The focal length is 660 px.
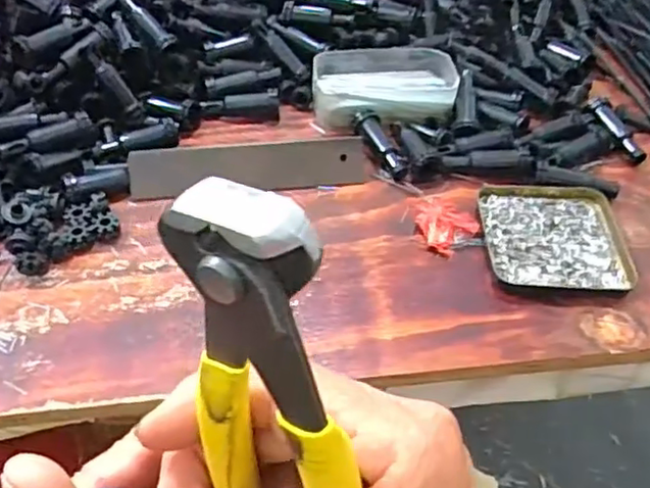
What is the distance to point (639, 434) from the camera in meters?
1.08

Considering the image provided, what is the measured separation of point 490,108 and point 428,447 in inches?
16.89

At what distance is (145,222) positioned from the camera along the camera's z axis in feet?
1.54

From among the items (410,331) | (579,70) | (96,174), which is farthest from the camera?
(579,70)

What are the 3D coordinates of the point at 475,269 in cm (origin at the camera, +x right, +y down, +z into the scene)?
(10.4, 1.7, 46.0)

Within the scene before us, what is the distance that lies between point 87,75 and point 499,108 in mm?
334

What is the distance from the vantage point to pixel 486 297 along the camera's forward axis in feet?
1.45

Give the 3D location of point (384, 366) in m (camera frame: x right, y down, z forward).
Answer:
(0.036, 0.074, 0.403)

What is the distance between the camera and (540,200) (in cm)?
50.0

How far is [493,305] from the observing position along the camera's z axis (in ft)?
1.44

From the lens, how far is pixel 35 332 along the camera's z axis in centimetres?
40.9

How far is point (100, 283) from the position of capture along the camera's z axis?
436 millimetres

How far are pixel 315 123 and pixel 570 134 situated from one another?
207 millimetres

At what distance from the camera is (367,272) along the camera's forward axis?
0.45 meters

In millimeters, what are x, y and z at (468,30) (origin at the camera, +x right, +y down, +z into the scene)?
(129, -192, 596)

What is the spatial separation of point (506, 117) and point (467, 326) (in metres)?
0.20

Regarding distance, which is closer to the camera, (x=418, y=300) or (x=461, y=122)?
(x=418, y=300)

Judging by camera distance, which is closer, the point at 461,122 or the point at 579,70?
the point at 461,122

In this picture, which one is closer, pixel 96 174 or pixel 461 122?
pixel 96 174

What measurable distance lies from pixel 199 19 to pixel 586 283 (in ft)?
1.24

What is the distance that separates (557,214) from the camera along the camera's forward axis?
1.607 feet

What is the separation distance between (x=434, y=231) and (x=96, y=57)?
28.7 centimetres

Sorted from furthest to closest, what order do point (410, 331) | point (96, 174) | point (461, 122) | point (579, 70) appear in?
point (579, 70)
point (461, 122)
point (96, 174)
point (410, 331)
